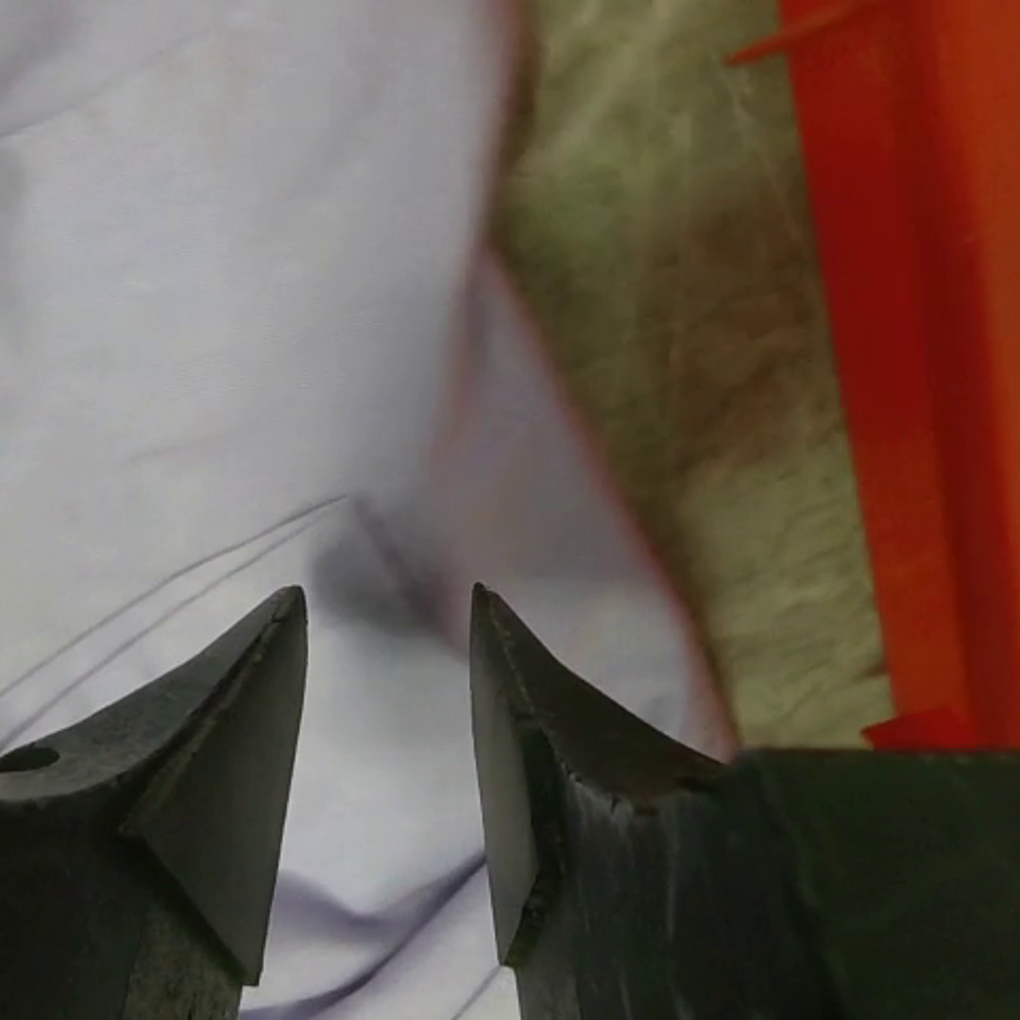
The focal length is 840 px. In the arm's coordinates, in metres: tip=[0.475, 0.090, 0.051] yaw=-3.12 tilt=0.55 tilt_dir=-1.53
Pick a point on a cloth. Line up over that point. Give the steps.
Cloth: at (126, 330)
Spot straight below the gripper: (394, 538)
Offset right in the picture ≈ -0.053 m
Offset up in the picture ≈ 0.046 m
Picture right, in the arm's axes = (cos(yaw), sin(yaw)) = (cos(-3.12), sin(-3.12)) = (-1.000, -0.022)
Picture up, in the arm's axes = (-sin(yaw), cos(yaw)) = (0.022, -1.000)
Move = offset right × picture right + offset up × picture up = -0.053 × (-1.000, -0.022) + 0.046 × (0.022, -1.000) = (0.054, -0.045) m
Goal = tip + move = (0.475, 0.090) + (0.054, -0.045) = (0.529, 0.045) m
Distance to move = √(0.054² + (-0.045)²) = 0.070 m
Lined up before moving (within 0.02 m)? 0.070 ≥ 0.02, so no
